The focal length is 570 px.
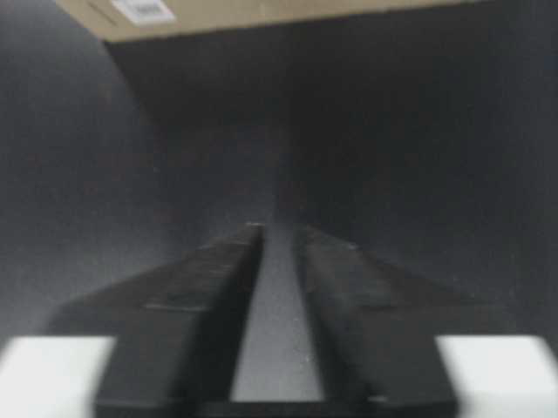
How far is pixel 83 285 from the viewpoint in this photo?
0.277 m

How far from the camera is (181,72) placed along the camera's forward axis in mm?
273

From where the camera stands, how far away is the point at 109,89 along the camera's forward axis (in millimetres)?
278

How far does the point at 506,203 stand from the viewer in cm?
25.1

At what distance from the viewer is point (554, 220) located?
9.76 inches

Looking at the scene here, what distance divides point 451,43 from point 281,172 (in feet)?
0.317

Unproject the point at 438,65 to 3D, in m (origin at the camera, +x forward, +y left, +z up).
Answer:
(0.257, -0.074, 0.069)

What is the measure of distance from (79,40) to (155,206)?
9.2 centimetres

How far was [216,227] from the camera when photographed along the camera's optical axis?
0.880 ft

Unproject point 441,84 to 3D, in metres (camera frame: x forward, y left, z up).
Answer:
(0.256, -0.075, 0.060)

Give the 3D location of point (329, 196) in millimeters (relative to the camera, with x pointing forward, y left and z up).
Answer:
(261, -25, 10)

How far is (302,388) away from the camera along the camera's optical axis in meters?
0.262

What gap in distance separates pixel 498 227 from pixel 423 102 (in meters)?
0.065

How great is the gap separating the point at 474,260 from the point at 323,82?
0.106 metres

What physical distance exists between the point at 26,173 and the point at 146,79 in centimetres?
7.7

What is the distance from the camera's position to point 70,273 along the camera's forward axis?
279 mm

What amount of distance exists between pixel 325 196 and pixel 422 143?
5.0cm

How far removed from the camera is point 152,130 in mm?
274
